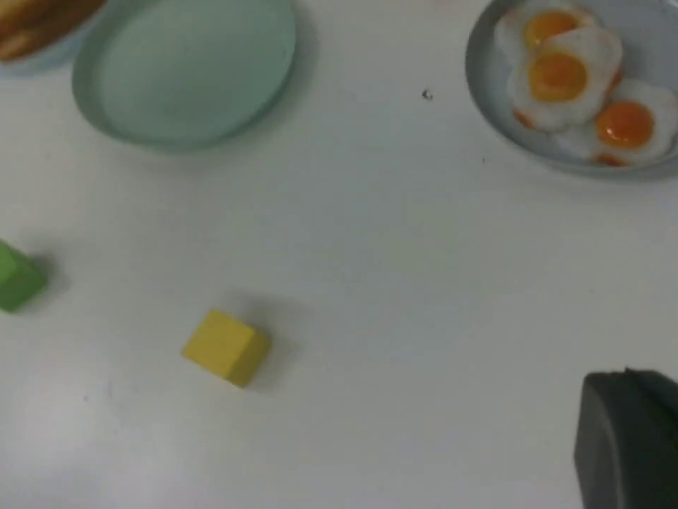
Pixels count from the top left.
> Between the green cube at (3, 276) and the yellow cube at (229, 347), which has the larger pixel column number, counting from the image's left edge: the green cube at (3, 276) or the yellow cube at (229, 347)?
The yellow cube.
> If the gripper is at the image centre, which way, left or right, must it move in the image to get away from the green cube at (3, 276)?
Right.
> Suppose a half-photo thumbnail must include the plate at (184, 61). Which half, left or right, should it show?
Left.
